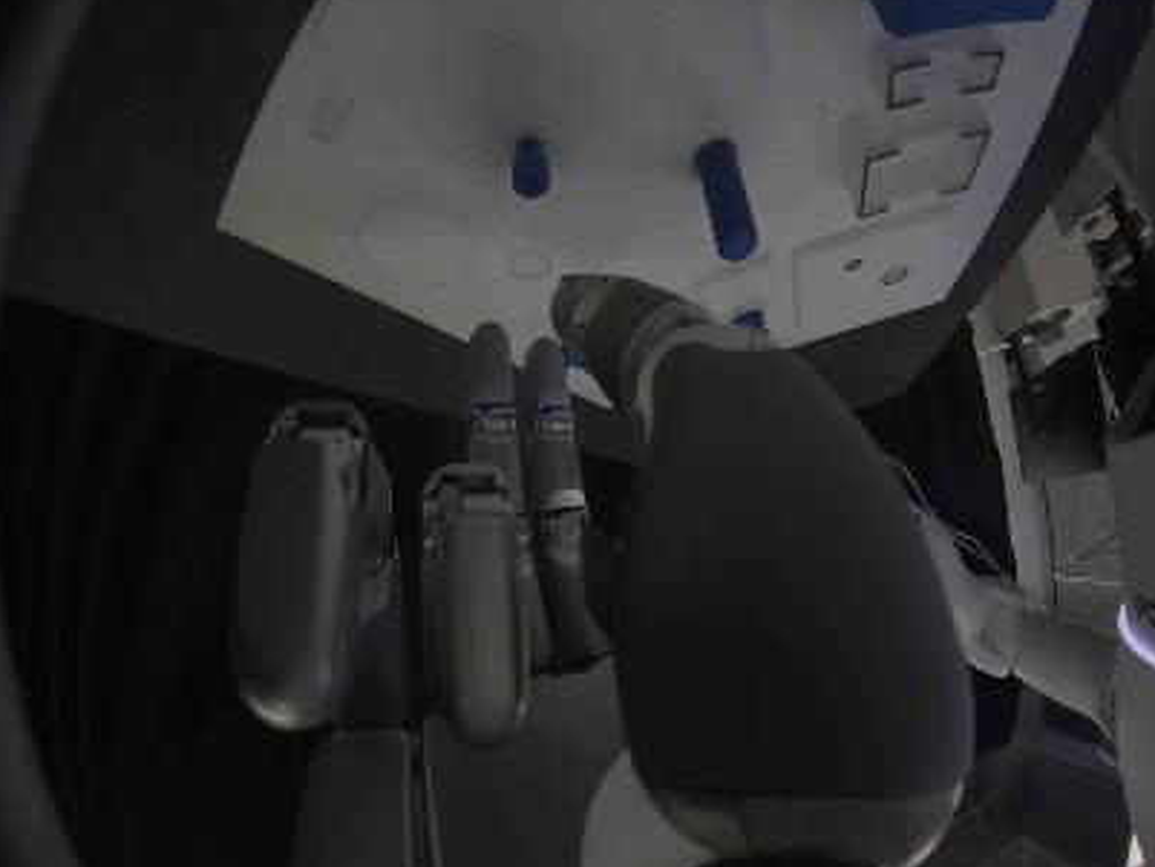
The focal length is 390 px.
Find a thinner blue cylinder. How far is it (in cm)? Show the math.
Pixel: (733, 226)
Edges: (712, 143), (742, 260)
Apparent size = sqrt((742 - 712)^2 + (260 - 143)^2) = 121 px
Real size: about 4.0 cm
Depth = focal length * real size / apparent size = 390 * 4.0 / 121 = 12.9 cm
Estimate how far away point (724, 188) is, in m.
0.126
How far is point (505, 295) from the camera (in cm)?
21.6
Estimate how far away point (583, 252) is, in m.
0.186
